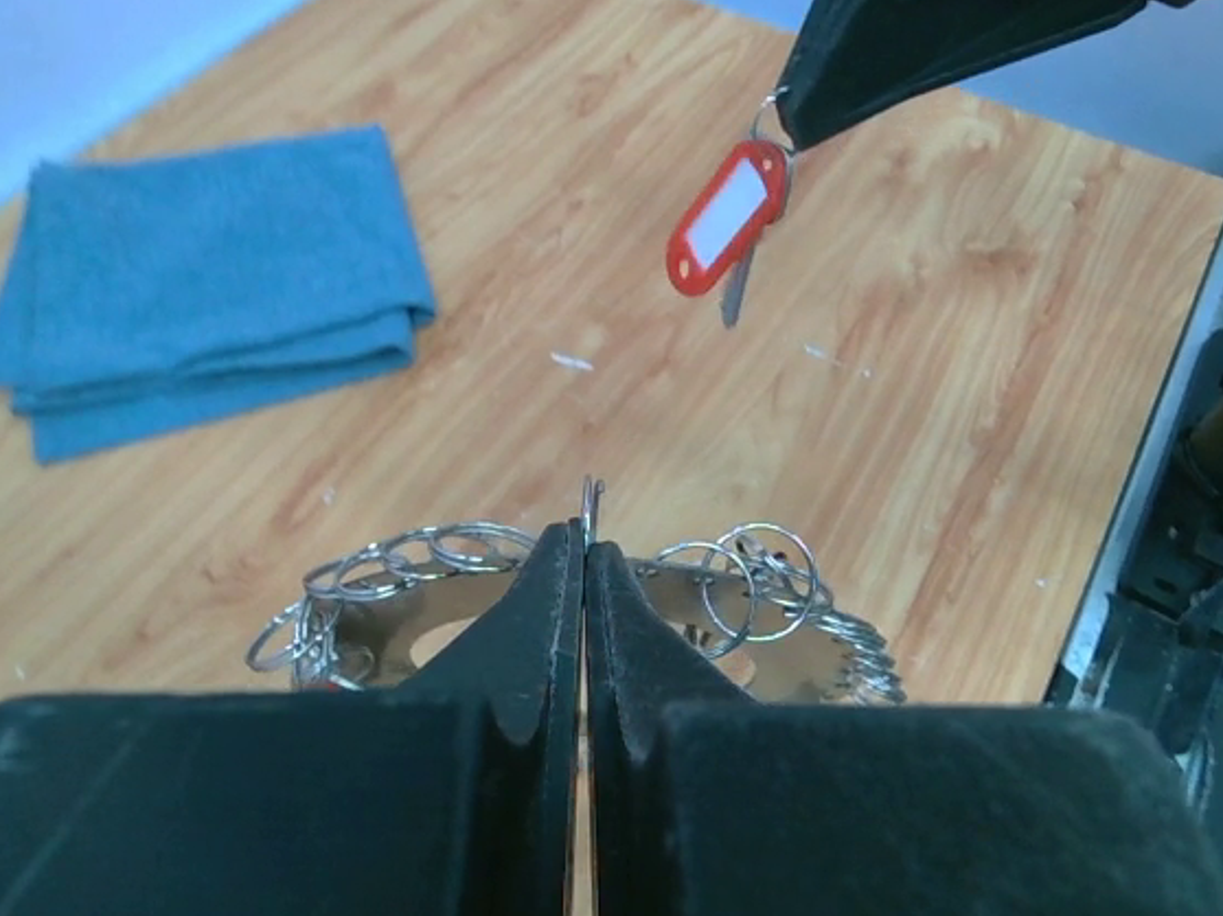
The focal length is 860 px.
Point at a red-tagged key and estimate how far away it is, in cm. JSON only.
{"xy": [722, 224], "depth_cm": 21.7}
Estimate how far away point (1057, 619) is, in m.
0.412
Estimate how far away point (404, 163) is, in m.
0.603
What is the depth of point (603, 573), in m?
0.120
